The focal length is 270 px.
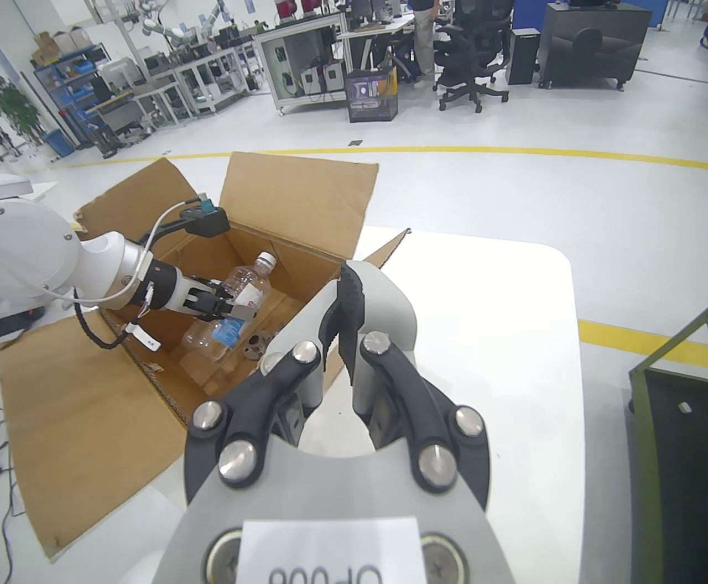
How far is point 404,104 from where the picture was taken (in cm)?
293.4

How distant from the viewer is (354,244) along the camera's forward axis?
323 millimetres

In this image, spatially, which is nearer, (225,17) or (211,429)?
(211,429)

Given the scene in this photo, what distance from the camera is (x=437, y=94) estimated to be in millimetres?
2962

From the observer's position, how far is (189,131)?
4.029m

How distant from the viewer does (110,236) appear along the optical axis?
0.265 meters

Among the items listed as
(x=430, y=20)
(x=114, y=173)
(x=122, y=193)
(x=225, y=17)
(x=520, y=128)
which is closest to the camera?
(x=122, y=193)

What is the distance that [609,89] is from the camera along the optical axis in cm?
236.6

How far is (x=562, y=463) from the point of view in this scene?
0.912 feet

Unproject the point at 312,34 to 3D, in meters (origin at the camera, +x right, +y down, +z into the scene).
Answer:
(-0.370, -3.000, 3.031)

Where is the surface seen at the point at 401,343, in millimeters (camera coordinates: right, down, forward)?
(21, 23, 98)

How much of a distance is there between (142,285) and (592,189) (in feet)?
7.127

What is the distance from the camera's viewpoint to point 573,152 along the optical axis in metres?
1.749

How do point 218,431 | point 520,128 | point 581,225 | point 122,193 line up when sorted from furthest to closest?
1. point 520,128
2. point 581,225
3. point 122,193
4. point 218,431

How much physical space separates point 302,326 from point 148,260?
0.270m

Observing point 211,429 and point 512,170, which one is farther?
point 512,170

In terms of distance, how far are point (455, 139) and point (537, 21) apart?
2.228m

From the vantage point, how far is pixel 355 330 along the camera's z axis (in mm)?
107

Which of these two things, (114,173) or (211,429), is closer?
(211,429)

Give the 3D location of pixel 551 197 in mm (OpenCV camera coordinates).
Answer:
(1251, -509, 1509)

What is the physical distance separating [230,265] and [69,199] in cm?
433.8

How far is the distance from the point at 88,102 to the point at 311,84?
4.205 metres

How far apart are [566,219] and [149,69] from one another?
642.4 cm
